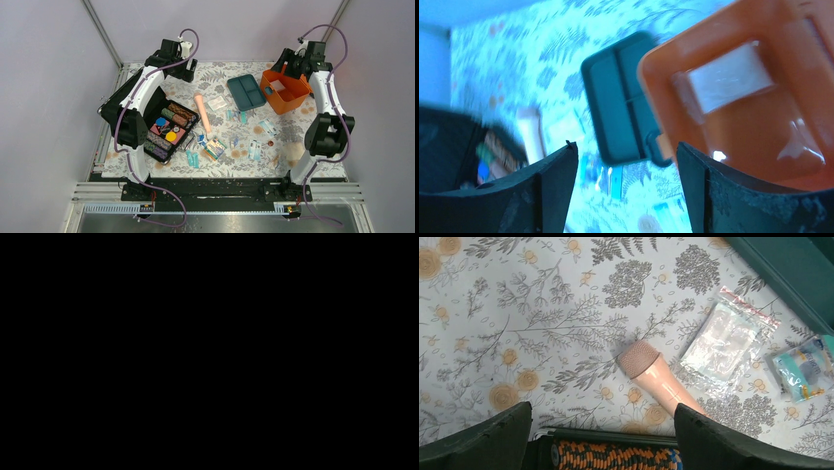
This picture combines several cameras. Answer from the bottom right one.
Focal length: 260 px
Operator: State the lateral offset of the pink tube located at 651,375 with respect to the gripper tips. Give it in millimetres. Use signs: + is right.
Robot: +56
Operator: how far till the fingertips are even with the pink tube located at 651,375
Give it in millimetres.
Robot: 107
